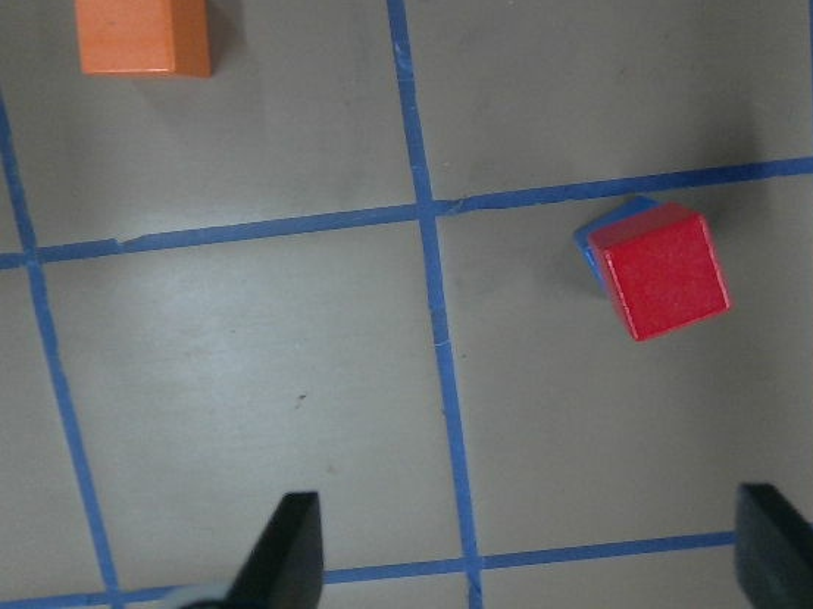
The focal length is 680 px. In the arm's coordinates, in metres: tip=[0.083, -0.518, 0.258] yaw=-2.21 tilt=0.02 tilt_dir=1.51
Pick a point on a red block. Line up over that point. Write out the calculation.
Red block: at (657, 262)
Spot straight below the gripper: (500, 298)
Gap right in the image ≈ 0.071 m
Gap up in the image ≈ 0.034 m
Image right, in the arm's axes = (cos(yaw), sin(yaw)) = (cos(-2.21), sin(-2.21)) = (-0.597, -0.803)
Image up, in the arm's axes = (-sin(yaw), cos(yaw)) = (0.803, -0.597)
Move = gap right × image right + gap up × image up = 0.071 × (-0.597, -0.803) + 0.034 × (0.803, -0.597) = (-0.015, -0.077) m
Goal = tip + move = (0.083, -0.518) + (-0.015, -0.077) = (0.068, -0.595) m
Distance to move = √((-0.015)² + (-0.077)²) = 0.078 m
Already lined up (within 0.02 m)? 0.078 ≥ 0.02, so no
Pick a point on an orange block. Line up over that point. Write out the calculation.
Orange block: at (141, 21)
Spot straight below the gripper: (500, 298)
Gap right in the image ≈ -0.181 m
Gap up in the image ≈ 0.157 m
Image right, in the arm's axes = (cos(yaw), sin(yaw)) = (cos(-2.21), sin(-2.21)) = (-0.597, -0.803)
Image up, in the arm's axes = (-sin(yaw), cos(yaw)) = (0.803, -0.597)
Move = gap right × image right + gap up × image up = -0.181 × (-0.597, -0.803) + 0.157 × (0.803, -0.597) = (0.234, 0.052) m
Goal = tip + move = (0.083, -0.518) + (0.234, 0.052) = (0.317, -0.466) m
Distance to move = √(0.234² + 0.052²) = 0.240 m
Already lined up (within 0.02 m)? 0.240 ≥ 0.02, so no
